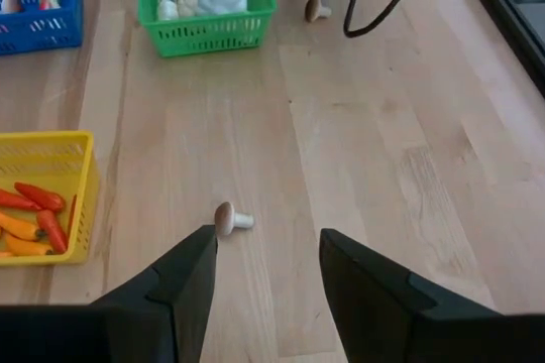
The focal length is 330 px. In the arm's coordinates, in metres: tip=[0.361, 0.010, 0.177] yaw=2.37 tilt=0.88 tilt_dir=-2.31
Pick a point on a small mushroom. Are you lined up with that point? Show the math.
Small mushroom: pixel (229, 220)
Where the gripper would land if lowered straight down: (260, 316)
Offset right in the image: about -0.025 m
Offset up in the image: about 0.075 m
Image right, in the arm's axes = (cos(yaw), sin(yaw)) = (cos(2.37), sin(2.37)) = (-0.717, 0.697)
Image up, in the arm's axes = (-sin(yaw), cos(yaw)) = (-0.697, -0.717)
Move = offset right * image right + offset up * image up = -0.025 * (-0.717, 0.697) + 0.075 * (-0.697, -0.717) = (-0.034, -0.071) m
Target = tip + move = (0.361, 0.010) + (-0.034, -0.071) = (0.327, -0.061) m
Distance to move = sqrt((-0.034)^2 + (-0.071)^2) = 0.079 m
Lined up (within 0.02 m)? 0.079 >= 0.02, so no
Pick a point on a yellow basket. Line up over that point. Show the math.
Yellow basket: pixel (44, 159)
Where the gripper would land if lowered straight down: (260, 316)
Offset right in the image: about -0.198 m
Offset up in the image: about 0.130 m
Image right, in the arm's axes = (cos(yaw), sin(yaw)) = (cos(2.37), sin(2.37)) = (-0.717, 0.697)
Image up, in the arm's axes = (-sin(yaw), cos(yaw)) = (-0.697, -0.717)
Move = offset right * image right + offset up * image up = -0.198 * (-0.717, 0.697) + 0.130 * (-0.697, -0.717) = (0.051, -0.231) m
Target = tip + move = (0.361, 0.010) + (0.051, -0.231) = (0.412, -0.221) m
Distance to move = sqrt(0.051^2 + (-0.231)^2) = 0.237 m
Lined up to begin with (within 0.02 m)? 0.237 >= 0.02, so no
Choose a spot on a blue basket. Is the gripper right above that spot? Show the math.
Blue basket: pixel (35, 29)
Where the gripper would land if lowered straight down: (260, 316)
Offset right in the image: about -0.254 m
Offset up in the image: about 0.304 m
Image right, in the arm's axes = (cos(yaw), sin(yaw)) = (cos(2.37), sin(2.37)) = (-0.717, 0.697)
Image up, in the arm's axes = (-sin(yaw), cos(yaw)) = (-0.697, -0.717)
Move = offset right * image right + offset up * image up = -0.254 * (-0.717, 0.697) + 0.304 * (-0.697, -0.717) = (-0.030, -0.395) m
Target = tip + move = (0.361, 0.010) + (-0.030, -0.395) = (0.331, -0.385) m
Distance to move = sqrt((-0.030)^2 + (-0.395)^2) = 0.396 m
Lined up (within 0.02 m)? 0.396 >= 0.02, so no
